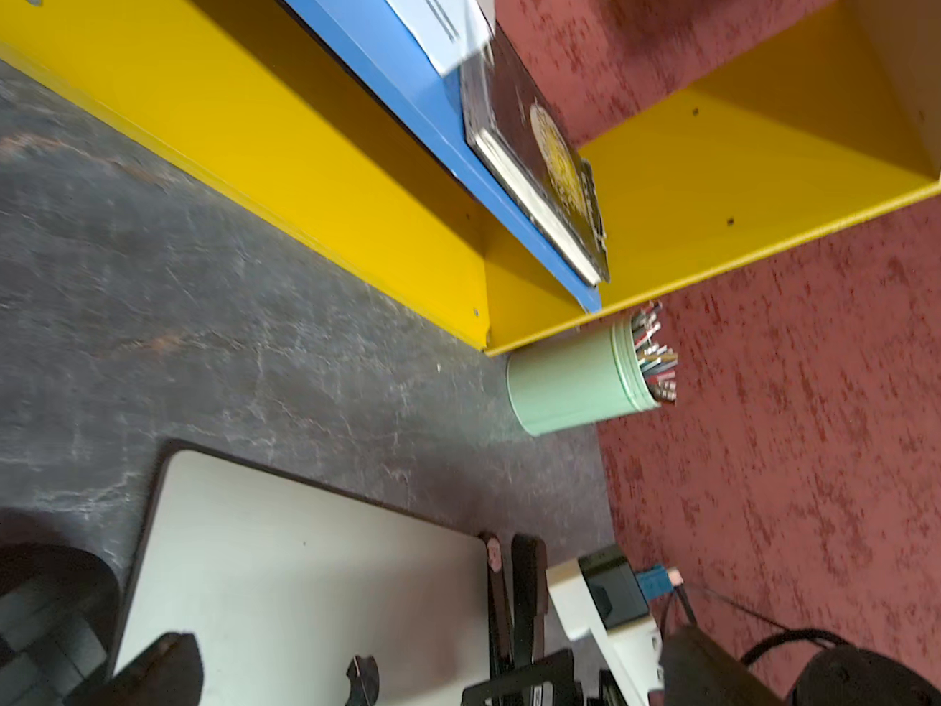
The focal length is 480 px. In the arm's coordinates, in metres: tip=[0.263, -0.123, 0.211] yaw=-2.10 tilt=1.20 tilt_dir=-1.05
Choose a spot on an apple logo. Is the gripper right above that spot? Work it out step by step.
Apple logo: at (364, 681)
Spot straight below the gripper: (90, 647)
Offset right in the picture ≈ 0.173 m
Offset up in the picture ≈ -0.019 m
Picture right, in the arm's axes = (cos(yaw), sin(yaw)) = (cos(-2.10), sin(-2.10)) = (-0.505, -0.863)
Picture up, in the arm's axes = (-sin(yaw), cos(yaw)) = (0.863, -0.505)
Move = offset right × picture right + offset up × picture up = 0.173 × (-0.505, -0.863) + (-0.019) × (0.863, -0.505) = (-0.104, -0.140) m
New position = tip + move = (0.263, -0.123) + (-0.104, -0.140) = (0.159, -0.263) m
Length of the move = √((-0.104)² + (-0.140)²) = 0.174 m
Lined up (within 0.02 m)? 0.174 ≥ 0.02, so no
